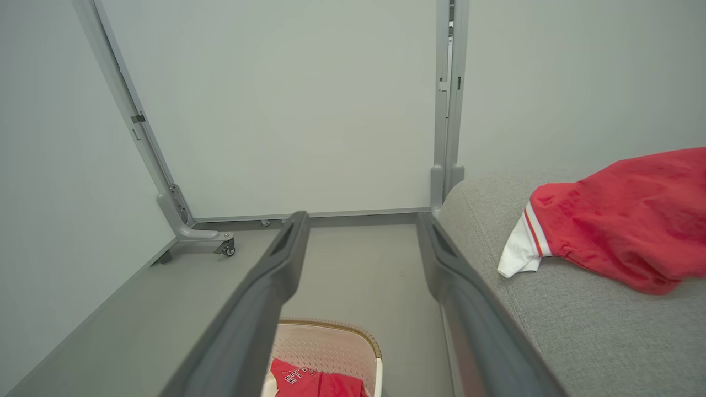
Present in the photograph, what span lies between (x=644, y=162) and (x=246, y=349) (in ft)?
1.362

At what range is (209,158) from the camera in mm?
955

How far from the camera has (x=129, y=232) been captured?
0.792 meters

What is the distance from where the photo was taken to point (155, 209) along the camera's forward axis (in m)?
0.883

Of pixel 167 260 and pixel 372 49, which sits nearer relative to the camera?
pixel 372 49

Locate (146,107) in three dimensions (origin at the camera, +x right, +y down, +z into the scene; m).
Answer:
(-0.689, -0.301, 0.884)

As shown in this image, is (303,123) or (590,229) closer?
(590,229)

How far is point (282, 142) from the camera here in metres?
0.903

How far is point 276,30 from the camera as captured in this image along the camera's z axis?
2.459ft

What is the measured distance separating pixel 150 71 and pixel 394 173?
2.767 ft

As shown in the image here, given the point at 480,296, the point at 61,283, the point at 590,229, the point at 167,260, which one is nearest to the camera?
the point at 480,296

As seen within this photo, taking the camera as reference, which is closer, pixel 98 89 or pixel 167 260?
pixel 98 89

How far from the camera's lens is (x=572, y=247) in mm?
284

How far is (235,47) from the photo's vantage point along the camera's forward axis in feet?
2.557

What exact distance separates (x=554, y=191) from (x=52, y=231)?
0.995 metres

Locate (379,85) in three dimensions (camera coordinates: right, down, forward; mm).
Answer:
(78, -330, 794)

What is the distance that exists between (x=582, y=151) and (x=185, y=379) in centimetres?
107.3

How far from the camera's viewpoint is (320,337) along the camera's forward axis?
1.661 ft

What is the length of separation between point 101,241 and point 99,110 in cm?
35.7

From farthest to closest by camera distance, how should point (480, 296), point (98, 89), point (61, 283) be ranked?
point (98, 89) > point (61, 283) > point (480, 296)

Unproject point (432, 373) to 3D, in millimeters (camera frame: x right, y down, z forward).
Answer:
(160, 355, 538)

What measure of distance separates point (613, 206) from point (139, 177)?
1097 mm

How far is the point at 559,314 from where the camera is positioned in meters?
0.251
